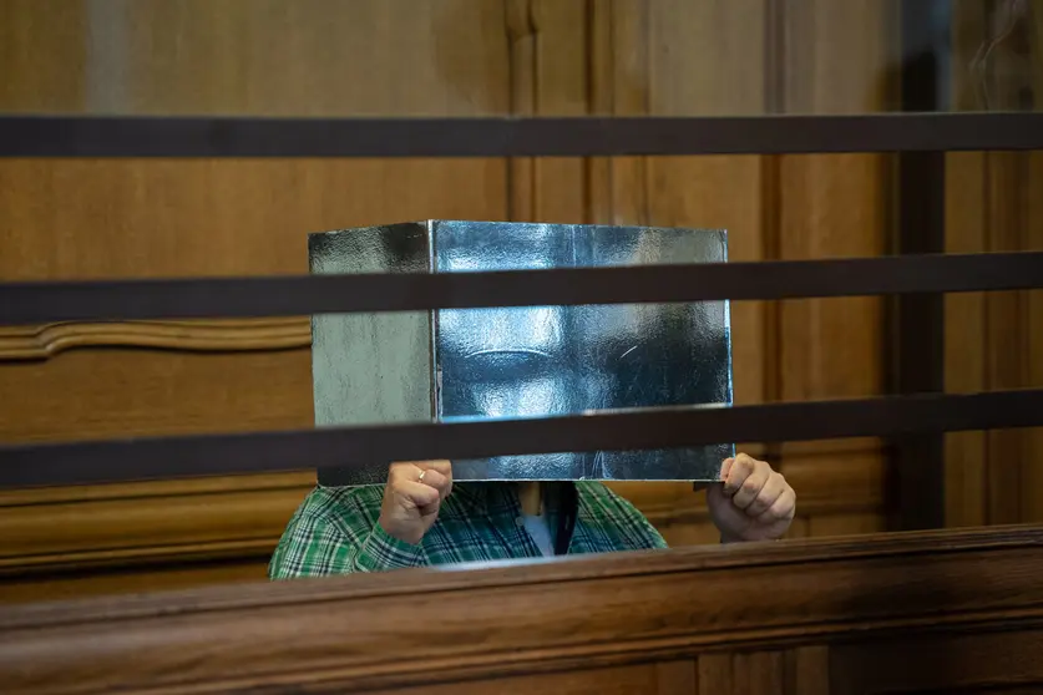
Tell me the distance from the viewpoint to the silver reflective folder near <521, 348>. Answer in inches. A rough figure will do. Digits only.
65
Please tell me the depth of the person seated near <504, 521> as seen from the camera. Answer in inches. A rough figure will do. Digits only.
82
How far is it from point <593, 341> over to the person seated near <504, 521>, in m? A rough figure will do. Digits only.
0.49
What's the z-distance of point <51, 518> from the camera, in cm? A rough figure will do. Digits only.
257
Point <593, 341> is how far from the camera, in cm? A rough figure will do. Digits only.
164
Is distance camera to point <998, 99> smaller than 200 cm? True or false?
false
